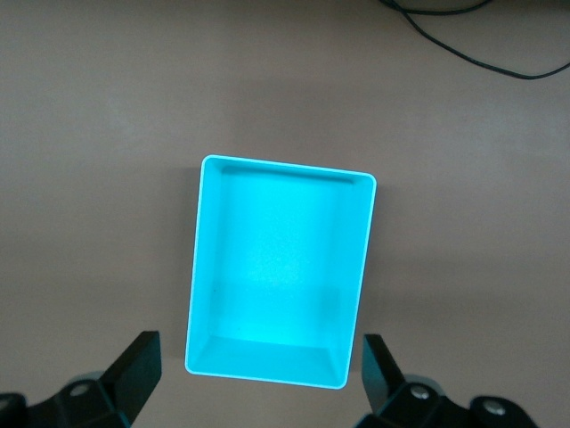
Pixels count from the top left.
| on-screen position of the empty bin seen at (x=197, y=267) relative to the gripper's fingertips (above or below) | Above. |
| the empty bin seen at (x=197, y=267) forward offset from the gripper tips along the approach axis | 0.329 m. |
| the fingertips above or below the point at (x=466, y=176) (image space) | Below. |
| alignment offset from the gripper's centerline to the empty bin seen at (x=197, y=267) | 0.115 m left, 0.053 m down. |
